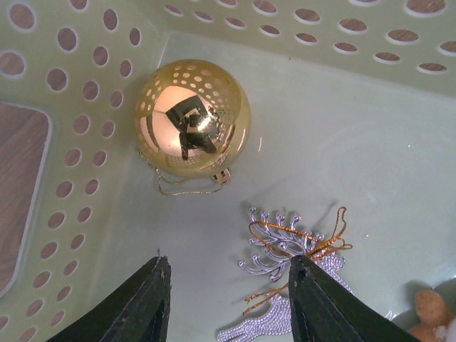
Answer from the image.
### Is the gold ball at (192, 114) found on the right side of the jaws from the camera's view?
No.

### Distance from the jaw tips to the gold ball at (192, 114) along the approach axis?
Roughly 0.028 meters.

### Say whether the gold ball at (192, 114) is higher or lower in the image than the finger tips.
Higher.

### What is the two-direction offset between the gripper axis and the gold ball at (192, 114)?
0.013 meters to the left, then 0.048 meters up.

